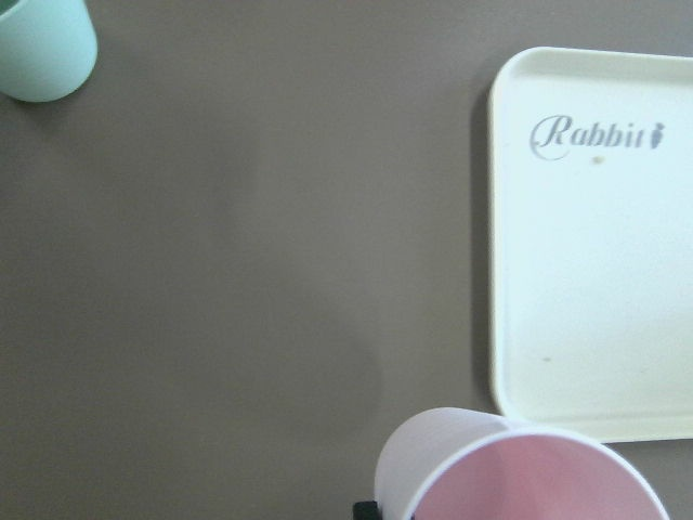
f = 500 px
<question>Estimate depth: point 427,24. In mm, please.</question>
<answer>Its depth is about 301 mm.</answer>
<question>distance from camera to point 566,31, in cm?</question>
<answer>31.3 cm or so.</answer>
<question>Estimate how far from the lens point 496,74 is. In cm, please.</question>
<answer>I'd say 30.4 cm.</answer>
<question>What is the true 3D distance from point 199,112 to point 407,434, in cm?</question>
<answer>My estimate is 20.0 cm.</answer>
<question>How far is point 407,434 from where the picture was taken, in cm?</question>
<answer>Its depth is about 21.5 cm.</answer>
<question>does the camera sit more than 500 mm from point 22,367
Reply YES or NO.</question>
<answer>NO</answer>
